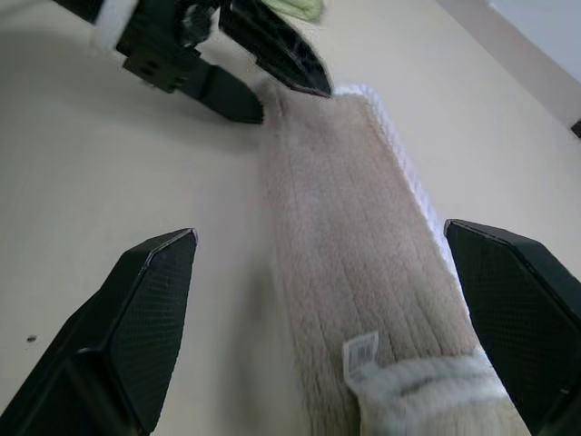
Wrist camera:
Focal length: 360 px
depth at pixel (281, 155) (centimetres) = 22.4
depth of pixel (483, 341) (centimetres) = 8.4
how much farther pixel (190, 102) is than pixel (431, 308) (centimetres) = 5.3
